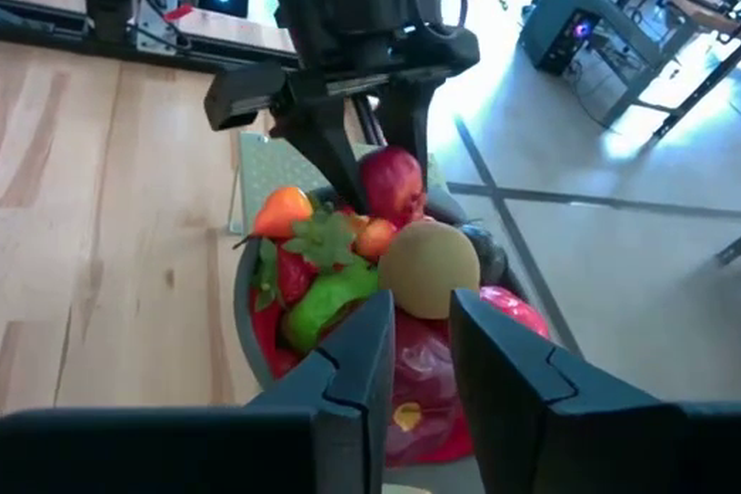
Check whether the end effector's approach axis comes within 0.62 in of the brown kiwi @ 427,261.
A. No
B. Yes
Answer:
A
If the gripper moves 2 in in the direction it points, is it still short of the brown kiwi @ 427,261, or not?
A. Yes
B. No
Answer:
A
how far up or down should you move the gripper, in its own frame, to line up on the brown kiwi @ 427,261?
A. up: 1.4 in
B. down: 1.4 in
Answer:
B
